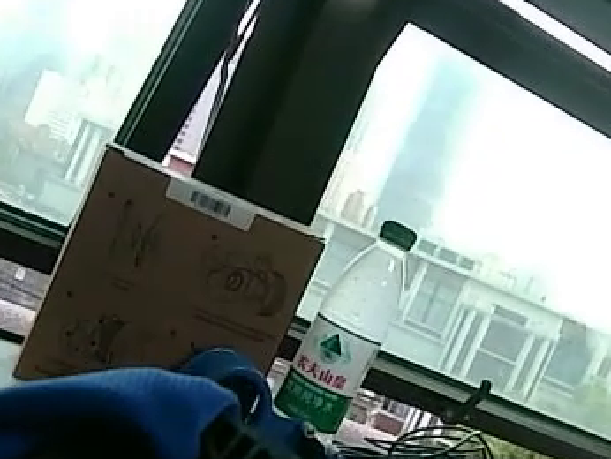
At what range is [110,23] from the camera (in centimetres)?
79.3

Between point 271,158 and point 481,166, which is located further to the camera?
point 481,166

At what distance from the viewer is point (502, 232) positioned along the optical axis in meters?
0.956

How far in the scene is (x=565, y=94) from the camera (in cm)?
84.2

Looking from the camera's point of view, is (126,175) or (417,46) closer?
(126,175)

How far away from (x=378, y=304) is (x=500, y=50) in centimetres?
29.0

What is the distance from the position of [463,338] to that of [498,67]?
13.15 inches

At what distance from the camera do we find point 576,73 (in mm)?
835

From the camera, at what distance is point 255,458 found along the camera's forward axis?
11.1 cm

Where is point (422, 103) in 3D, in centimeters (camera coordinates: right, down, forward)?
(12.3, -13.2, 87.0)

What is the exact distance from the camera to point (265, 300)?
615 mm

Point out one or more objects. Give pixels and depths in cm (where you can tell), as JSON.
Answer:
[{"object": "water bottle", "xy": [343, 334]}, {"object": "cardboard box", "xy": [168, 283], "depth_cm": 59.0}]

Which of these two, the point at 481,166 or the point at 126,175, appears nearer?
the point at 126,175

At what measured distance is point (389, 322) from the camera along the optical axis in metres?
0.688

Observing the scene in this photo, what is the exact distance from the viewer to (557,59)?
2.697 feet

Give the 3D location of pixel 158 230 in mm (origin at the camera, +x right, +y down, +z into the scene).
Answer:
(-109, 0, 584)

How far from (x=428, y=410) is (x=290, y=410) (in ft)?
1.101

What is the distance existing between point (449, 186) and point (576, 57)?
181mm
